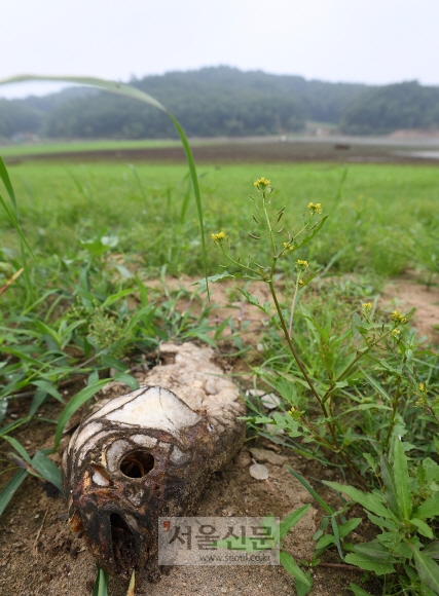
Measure the width of the decaying fish carcass seen at (149, 456) from the image. [cm] Say it as you would aloud. Ten centimetres
Next: the green leaf seen at (402, 480) or the curved grass blade seen at (47, 470), which is closer to the camera? The green leaf
Depth reading at the decaying fish carcass seen at (149, 456), in cm? Say it as you would aloud. Thirty-nine centimetres
Now find how far the green leaf seen at (402, 480) is from the decaying fish carcass seen at (149, 456). [cm] Say it as you would aloud. Nineteen centimetres
